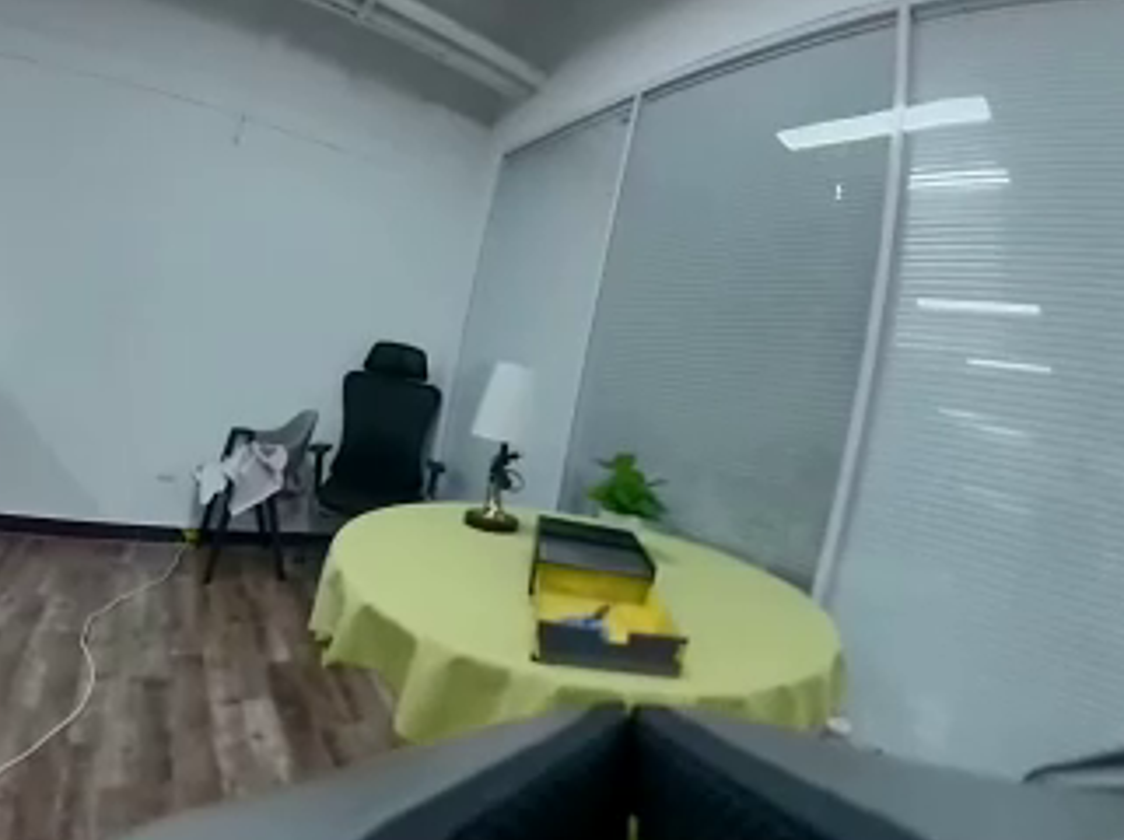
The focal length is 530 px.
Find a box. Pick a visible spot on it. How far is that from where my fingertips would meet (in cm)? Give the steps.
Where the fingertips would meet: pixel (645, 685), depth ≈ 11.0 cm
Box: pixel (569, 586), depth ≈ 85.2 cm
Forward = object depth - fingertip depth = 85.2 - 11.0 = 74.2 cm
Right of the fingertips ≈ -7.4 cm
Down from the fingertips ≈ 18.3 cm
Total distance = √(forward² + right² + down²) = √(74.2² + (-7.4)² + 18.3²) = 76.8 cm
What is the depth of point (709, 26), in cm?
171.5
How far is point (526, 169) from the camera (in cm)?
256.8
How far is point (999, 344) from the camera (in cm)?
100.4
